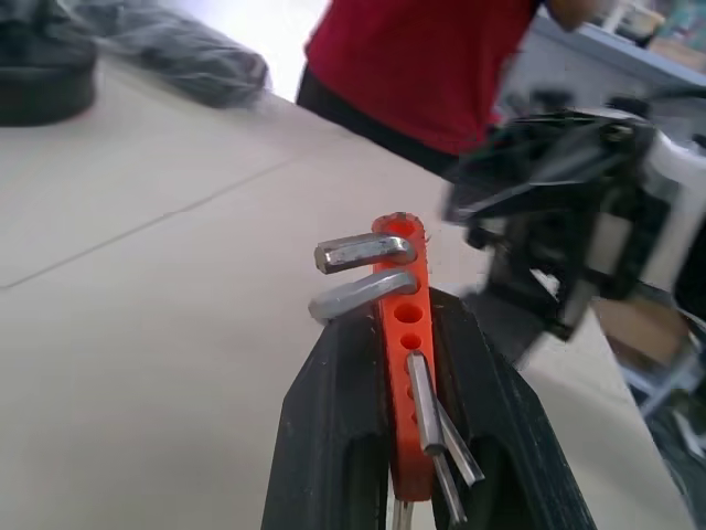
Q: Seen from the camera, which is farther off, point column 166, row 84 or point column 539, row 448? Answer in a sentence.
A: Point column 166, row 84 is deeper.
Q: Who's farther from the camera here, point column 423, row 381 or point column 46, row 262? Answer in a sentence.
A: Point column 46, row 262 is the more distant one.
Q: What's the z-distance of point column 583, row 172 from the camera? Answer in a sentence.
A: It's about 12.5 centimetres away.
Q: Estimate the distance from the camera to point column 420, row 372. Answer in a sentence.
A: Point column 420, row 372 sits about 6.5 centimetres away.
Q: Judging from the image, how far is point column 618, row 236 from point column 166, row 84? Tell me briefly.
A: About 53.8 centimetres apart.
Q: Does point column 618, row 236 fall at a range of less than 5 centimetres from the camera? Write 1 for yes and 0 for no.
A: 0
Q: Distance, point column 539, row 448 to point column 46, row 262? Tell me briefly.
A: About 25.4 centimetres, straight-line.
